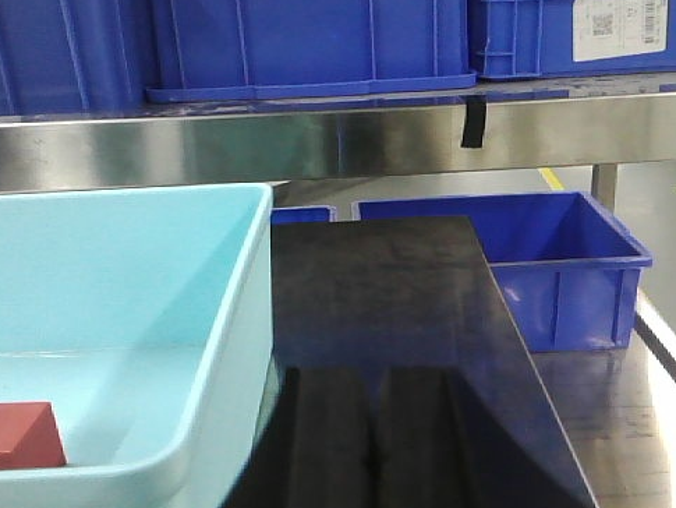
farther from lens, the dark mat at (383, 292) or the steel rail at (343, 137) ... steel rail
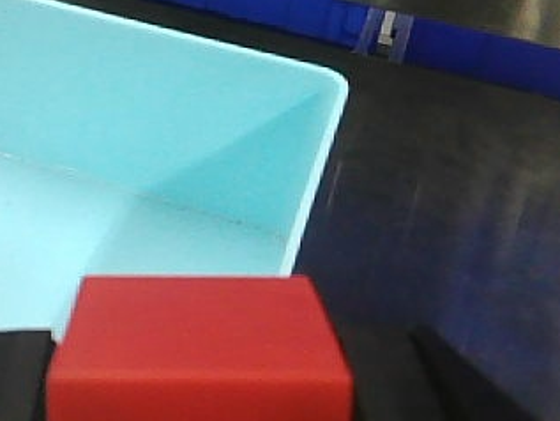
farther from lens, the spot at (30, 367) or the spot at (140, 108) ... spot at (140, 108)
